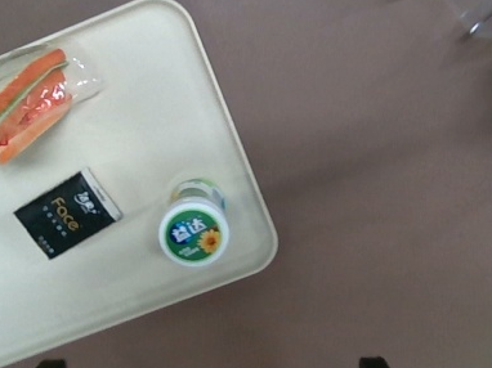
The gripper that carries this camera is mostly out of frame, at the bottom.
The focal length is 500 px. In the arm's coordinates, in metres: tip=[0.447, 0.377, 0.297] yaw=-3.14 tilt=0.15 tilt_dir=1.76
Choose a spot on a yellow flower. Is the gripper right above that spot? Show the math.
Yellow flower: pixel (210, 239)
Where the gripper would land: (229, 159)
Error right in the image ≈ -0.016 m
Error up in the image ≈ -0.046 m
Image right, in the arm's axes = (cos(yaw), sin(yaw)) = (cos(-3.14), sin(-3.14)) = (-1.000, -0.002)
Image up, in the arm's axes = (-sin(yaw), cos(yaw)) = (0.002, -1.000)
Move = error right × image right + error up × image up = -0.016 × (-1.000, -0.002) + (-0.046) × (0.002, -1.000) = (0.016, 0.046) m
Target = tip + move = (0.447, 0.377) + (0.016, 0.046) = (0.463, 0.423) m
Length of the move = √(0.016² + 0.046²) = 0.049 m
Lined up (within 0.02 m)? 0.049 ≥ 0.02, so no
